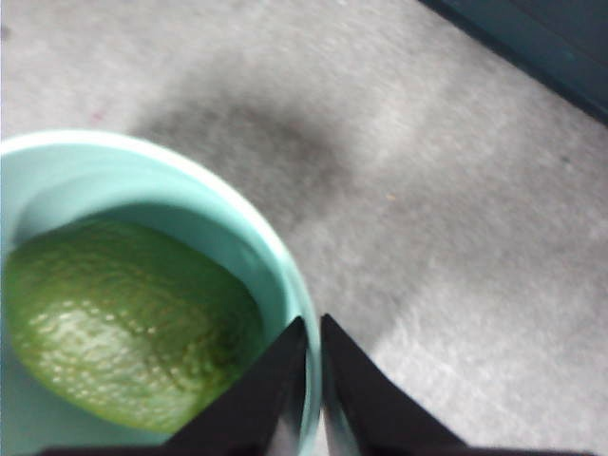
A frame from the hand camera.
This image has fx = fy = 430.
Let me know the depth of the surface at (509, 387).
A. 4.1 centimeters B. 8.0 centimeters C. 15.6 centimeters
C.
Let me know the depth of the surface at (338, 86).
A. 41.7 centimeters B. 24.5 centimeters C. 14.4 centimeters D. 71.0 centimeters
C.
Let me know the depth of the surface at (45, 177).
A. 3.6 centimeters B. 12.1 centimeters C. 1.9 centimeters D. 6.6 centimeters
B.
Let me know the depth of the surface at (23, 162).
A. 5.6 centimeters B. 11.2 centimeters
B.
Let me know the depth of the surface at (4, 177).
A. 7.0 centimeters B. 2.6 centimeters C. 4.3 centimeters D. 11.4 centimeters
D.
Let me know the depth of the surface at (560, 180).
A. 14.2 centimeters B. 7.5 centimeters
A.
